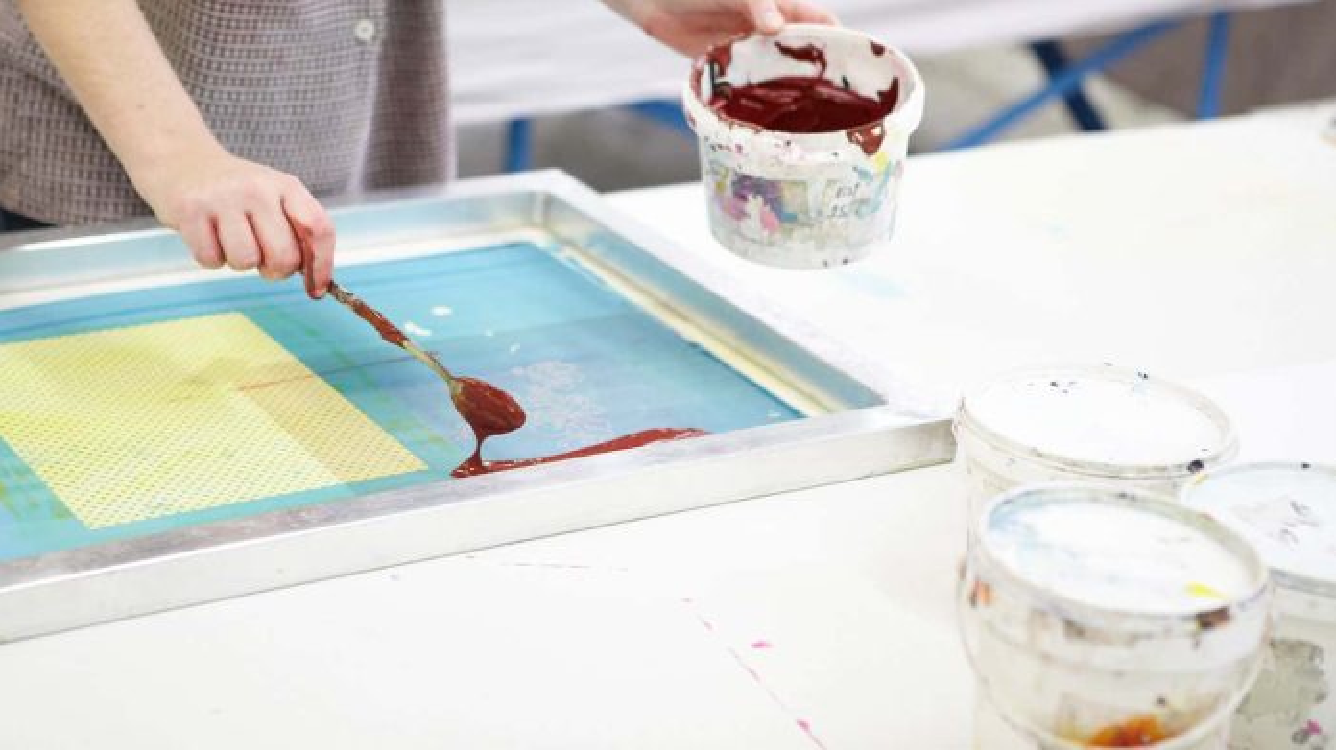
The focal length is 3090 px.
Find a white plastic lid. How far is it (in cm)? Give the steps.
Location: (1118, 551)
Edges: (981, 524), (1264, 578)
Apparent span = √((1264 − 981)² + (578 − 524)²) = 288 px
Physical span ≈ 12.6 cm
Depth = focal length × physical span / apparent span = 3090 × 12.6 / 288 = 135.2 cm
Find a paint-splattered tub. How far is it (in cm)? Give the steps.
Location: (1108, 620)
Edges: (958, 605), (1265, 635)
Apparent span = √((1265 − 958)² + (635 − 605)²) = 308 px
Physical span ≈ 13.2 cm
Depth = focal length × physical span / apparent span = 3090 × 13.2 / 308 = 132.4 cm
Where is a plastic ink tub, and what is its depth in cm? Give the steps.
Location: (1087, 430)
Edges: (956, 432), (1235, 430)
Apparent span = √((1235 − 956)² + (432 − 430)²) = 279 px
Physical span ≈ 14.0 cm
Depth = focal length × physical span / apparent span = 3090 × 14.0 / 279 = 155.1 cm
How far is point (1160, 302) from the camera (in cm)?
193.1
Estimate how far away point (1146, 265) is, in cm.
199.8
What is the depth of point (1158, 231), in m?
2.07
